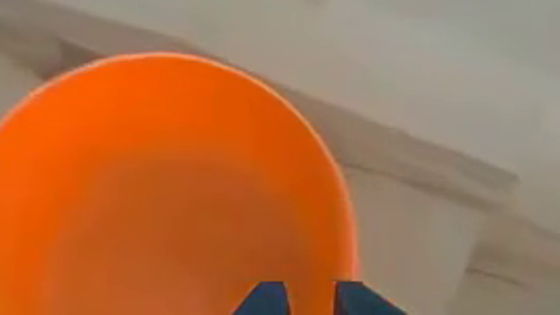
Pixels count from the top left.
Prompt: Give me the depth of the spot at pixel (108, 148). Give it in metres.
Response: Approx. 0.216m.

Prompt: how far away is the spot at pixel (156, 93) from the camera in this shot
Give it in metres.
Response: Approx. 0.206m.

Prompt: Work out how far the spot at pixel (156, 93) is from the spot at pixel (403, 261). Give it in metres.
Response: Approx. 0.095m.

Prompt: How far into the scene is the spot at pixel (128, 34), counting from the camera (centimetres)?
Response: Approx. 25.3cm.

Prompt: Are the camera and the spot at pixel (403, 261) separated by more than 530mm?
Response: Nope.

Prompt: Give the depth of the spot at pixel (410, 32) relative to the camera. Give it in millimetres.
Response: Approx. 242mm.

